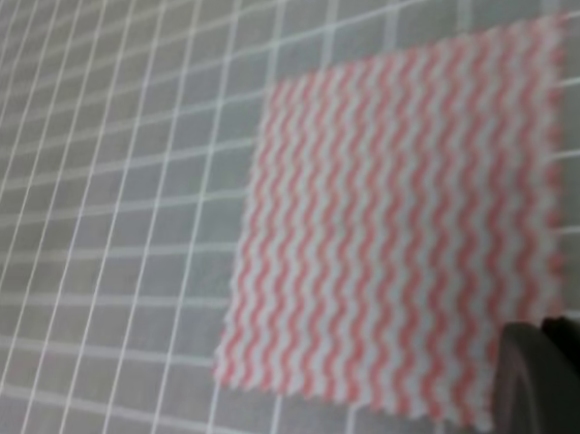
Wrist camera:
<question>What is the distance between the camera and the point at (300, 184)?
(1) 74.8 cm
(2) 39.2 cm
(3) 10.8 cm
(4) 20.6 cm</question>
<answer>(2)</answer>
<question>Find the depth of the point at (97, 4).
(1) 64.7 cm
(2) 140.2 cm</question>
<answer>(1)</answer>
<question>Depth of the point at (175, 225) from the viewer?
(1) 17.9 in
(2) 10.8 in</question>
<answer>(1)</answer>
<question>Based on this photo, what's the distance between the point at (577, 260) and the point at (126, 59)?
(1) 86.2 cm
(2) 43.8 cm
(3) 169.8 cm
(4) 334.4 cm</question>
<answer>(2)</answer>
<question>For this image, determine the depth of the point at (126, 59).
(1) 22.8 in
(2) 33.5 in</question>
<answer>(1)</answer>
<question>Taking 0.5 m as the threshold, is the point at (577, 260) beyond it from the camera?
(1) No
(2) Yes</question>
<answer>(1)</answer>
